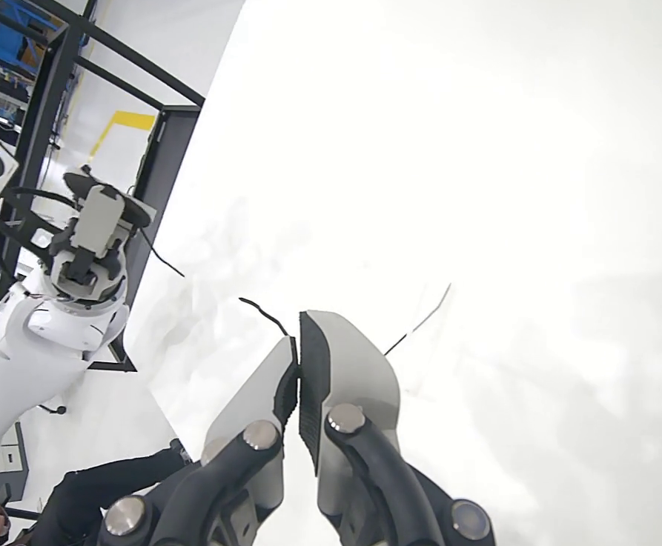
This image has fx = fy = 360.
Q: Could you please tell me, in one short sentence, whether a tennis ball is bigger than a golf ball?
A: Yes, a tennis ball is bigger than a golf ball.
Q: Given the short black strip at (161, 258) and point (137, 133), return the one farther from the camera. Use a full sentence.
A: Seen from the camera, of the short black strip at (161, 258) and point (137, 133) the further one is point (137, 133).
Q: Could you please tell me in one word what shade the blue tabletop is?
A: White
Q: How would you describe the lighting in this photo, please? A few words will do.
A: Very bright, with a washed-out surface
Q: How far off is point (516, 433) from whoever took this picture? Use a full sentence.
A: The scene depth at point (516, 433) is 21.5 cm.
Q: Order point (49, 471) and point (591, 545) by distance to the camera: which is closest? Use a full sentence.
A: Measured from the camera, the closer of point (49, 471) and point (591, 545) is point (591, 545).
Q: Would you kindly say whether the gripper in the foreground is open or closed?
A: The gripper is closed, with the tips of its jaws together.
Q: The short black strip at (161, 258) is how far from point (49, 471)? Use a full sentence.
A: The straight-line distance between point (49, 471) and the short black strip at (161, 258) is 230.3 cm.
